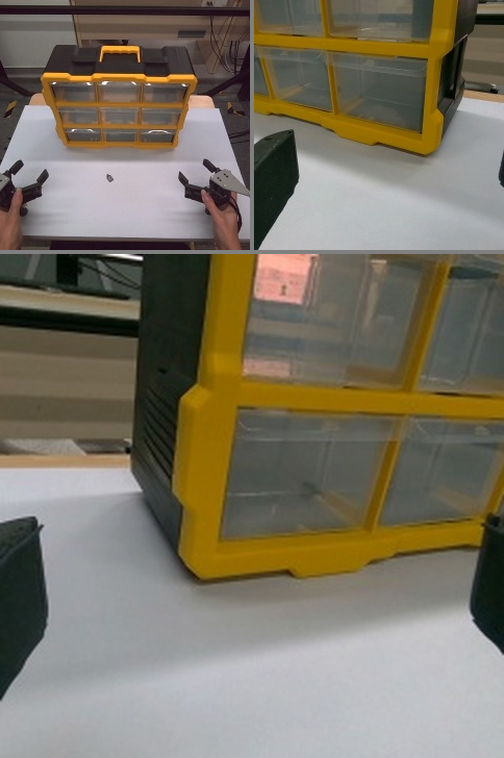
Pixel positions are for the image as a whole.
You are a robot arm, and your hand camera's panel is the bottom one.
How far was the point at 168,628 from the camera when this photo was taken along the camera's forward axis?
0.231 m

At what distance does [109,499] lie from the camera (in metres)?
0.360

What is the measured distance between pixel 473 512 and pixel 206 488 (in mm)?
241

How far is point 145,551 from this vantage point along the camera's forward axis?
29.5cm

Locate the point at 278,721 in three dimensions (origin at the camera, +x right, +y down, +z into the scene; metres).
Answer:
(0.010, 0.089, 0.190)

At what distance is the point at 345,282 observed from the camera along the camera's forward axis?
0.241 metres

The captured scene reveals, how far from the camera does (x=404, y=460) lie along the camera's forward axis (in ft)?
1.032

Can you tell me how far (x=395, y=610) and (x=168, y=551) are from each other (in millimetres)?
146

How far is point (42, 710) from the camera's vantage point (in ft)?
0.565

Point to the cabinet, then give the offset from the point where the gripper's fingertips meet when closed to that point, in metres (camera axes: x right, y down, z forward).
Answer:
(404,412), offset (0.092, -0.064, 0.170)

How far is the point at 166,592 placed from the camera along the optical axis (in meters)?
0.258

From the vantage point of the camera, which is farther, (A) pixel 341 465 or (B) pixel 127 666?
(A) pixel 341 465

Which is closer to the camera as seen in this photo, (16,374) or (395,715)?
(395,715)

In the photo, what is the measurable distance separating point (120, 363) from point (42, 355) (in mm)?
224

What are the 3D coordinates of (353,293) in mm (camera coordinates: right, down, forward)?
(53, -113, 246)

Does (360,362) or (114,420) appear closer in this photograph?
(360,362)

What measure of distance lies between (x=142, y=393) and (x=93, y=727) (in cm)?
23.1

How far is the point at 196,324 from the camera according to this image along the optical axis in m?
0.228
